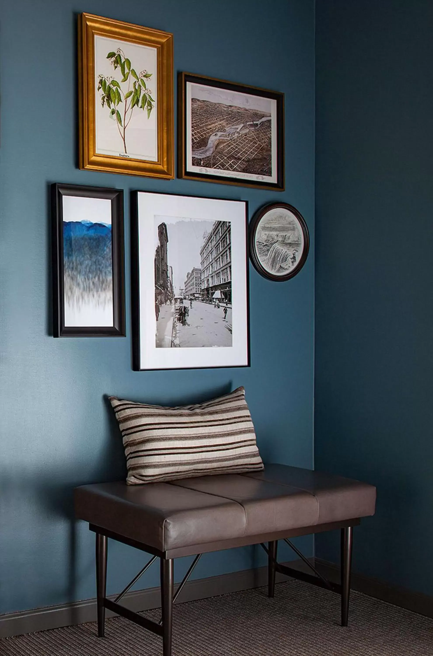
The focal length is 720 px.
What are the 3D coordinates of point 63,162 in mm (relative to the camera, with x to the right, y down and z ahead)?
(-652, -705, 3051)

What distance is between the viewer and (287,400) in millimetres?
3701

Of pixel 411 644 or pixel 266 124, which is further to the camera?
pixel 266 124

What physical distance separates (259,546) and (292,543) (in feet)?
0.73

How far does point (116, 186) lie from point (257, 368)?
1.14m

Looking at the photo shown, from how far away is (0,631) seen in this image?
286cm

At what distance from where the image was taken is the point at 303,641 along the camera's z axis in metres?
2.89

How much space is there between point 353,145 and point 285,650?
234 cm

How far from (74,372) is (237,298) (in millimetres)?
901

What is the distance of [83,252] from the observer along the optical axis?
3061mm

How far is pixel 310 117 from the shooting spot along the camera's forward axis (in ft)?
12.5

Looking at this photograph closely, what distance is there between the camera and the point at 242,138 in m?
3.55

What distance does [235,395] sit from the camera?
10.9 feet

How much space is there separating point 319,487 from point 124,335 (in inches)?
41.9

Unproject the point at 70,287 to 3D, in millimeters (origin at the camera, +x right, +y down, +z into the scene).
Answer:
(-617, -172, 3031)

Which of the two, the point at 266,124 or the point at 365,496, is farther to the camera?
the point at 266,124

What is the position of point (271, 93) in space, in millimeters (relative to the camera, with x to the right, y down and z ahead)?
(277, -1193, 3637)

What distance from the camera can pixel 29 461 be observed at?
2.95m

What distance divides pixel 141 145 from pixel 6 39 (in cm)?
70

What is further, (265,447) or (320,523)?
(265,447)

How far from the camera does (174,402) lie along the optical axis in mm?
3332
